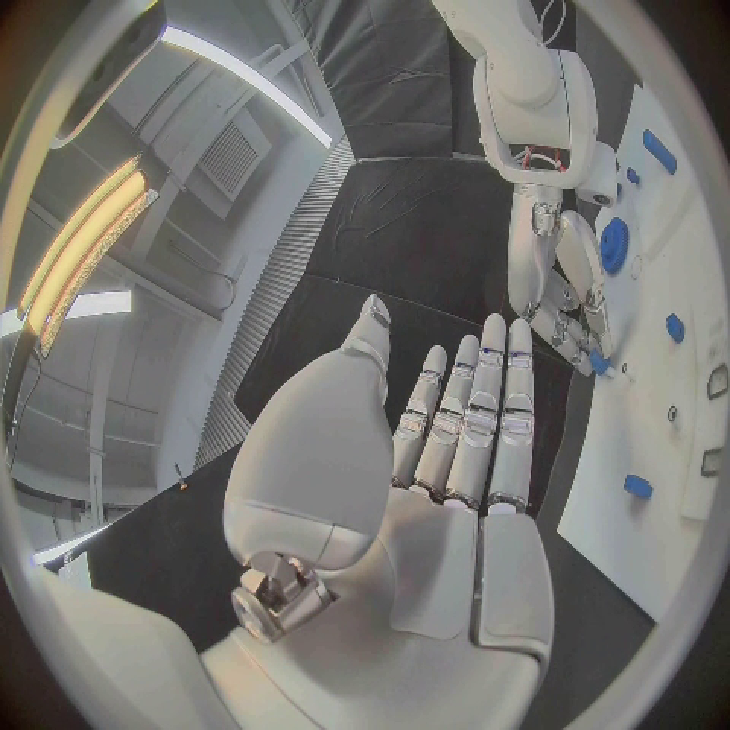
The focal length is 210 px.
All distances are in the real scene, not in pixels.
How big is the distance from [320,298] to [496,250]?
83.6 centimetres

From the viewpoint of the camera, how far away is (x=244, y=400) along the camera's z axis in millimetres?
1013

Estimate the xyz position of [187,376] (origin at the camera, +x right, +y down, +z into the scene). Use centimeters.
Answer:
(-158.0, 5.2, 140.1)

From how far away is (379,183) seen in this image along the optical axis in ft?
3.414

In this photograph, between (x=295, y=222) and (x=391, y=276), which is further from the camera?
(x=295, y=222)

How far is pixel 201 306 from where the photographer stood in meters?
1.430

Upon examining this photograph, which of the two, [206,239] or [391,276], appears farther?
[206,239]

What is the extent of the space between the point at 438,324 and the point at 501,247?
39.6 centimetres

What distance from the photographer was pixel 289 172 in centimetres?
153.8

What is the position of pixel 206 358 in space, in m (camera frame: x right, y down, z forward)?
(-1.347, -0.072, 1.404)

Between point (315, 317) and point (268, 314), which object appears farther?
point (268, 314)

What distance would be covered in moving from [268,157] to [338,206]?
4.498ft

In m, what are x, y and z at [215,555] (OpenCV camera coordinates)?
(-0.543, 0.529, 0.496)

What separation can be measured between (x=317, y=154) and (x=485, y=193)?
161.2 cm

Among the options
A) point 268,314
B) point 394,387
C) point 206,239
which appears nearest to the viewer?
point 394,387

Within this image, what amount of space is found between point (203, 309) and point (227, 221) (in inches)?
30.49

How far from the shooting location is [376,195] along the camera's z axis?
1.025 meters

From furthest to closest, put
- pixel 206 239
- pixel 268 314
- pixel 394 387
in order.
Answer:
pixel 206 239
pixel 268 314
pixel 394 387

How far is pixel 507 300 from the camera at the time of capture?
641mm

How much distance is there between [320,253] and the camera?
1.088 m

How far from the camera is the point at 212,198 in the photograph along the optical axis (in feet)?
4.396

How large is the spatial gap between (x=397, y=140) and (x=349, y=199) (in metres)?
0.452

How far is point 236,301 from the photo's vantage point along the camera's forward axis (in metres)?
1.429
